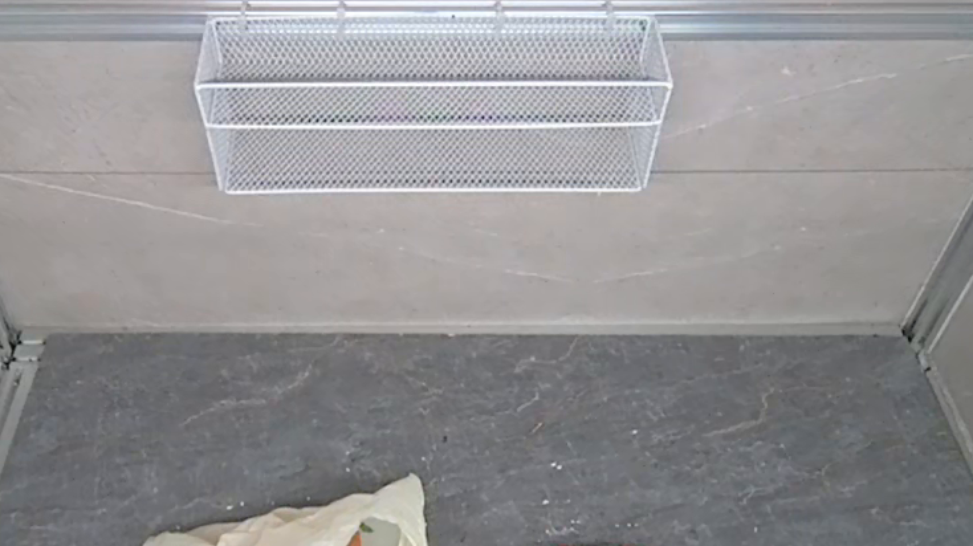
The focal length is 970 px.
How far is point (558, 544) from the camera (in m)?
1.047
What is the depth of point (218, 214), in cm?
113.5
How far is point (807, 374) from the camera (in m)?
1.194
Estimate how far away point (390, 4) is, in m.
0.920
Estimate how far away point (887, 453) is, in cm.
111.4
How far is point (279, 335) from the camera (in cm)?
123.2
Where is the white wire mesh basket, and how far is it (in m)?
(280, 117), 0.952 m
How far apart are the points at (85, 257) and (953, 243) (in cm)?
104.1
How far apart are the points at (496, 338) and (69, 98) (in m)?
0.564
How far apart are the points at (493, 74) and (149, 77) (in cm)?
35.1
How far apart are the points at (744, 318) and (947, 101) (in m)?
0.338
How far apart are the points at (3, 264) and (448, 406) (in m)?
0.569
